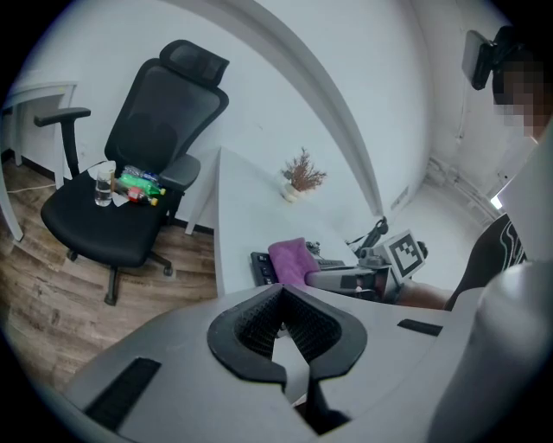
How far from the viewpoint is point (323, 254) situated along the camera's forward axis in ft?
1.50

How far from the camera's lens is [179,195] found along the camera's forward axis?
16.57 inches

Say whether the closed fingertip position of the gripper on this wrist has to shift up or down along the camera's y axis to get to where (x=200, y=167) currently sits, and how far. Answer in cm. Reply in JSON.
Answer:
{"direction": "up", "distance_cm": 23.9}

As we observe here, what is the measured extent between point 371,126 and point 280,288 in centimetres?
133.5

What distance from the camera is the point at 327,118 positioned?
813mm

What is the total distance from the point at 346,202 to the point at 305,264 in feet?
5.60

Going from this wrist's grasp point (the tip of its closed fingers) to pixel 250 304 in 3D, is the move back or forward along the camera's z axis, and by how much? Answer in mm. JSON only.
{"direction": "back", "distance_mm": 38}

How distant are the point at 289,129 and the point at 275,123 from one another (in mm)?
116

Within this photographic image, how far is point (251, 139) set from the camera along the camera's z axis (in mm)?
761

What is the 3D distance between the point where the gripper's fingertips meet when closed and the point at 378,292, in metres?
0.15

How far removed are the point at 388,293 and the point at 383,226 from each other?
1642mm

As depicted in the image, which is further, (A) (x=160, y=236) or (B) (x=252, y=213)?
(A) (x=160, y=236)

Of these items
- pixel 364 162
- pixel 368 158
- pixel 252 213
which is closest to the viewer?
pixel 252 213

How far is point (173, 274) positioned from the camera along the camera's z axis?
684 mm

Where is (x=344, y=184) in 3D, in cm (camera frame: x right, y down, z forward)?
(73.8, -41.8, 139.4)

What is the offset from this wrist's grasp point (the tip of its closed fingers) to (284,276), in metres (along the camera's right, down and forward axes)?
(-0.001, 0.032, 0.081)

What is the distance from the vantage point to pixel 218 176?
1.265 feet

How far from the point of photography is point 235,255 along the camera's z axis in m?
0.20

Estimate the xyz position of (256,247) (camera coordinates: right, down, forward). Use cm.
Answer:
(-4.7, 5.3, 24.9)

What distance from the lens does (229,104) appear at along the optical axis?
1.872 feet

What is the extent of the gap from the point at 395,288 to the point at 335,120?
46.31 inches

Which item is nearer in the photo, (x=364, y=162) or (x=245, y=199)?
(x=245, y=199)

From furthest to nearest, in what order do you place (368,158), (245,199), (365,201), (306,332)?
1. (365,201)
2. (368,158)
3. (245,199)
4. (306,332)

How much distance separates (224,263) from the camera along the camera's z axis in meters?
0.17

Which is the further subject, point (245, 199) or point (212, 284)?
point (212, 284)

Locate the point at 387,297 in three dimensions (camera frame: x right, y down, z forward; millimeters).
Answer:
(147, 105, 134)

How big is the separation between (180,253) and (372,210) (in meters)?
2.85
